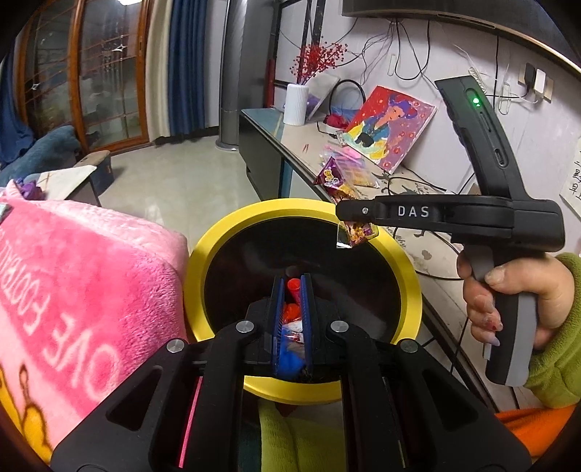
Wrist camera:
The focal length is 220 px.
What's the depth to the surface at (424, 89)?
Maybe 54.9cm.

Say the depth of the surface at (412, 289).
It's about 23.0cm away.

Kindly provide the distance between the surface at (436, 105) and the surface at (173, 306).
Looks like 83.9cm.

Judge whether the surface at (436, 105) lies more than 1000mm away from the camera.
no

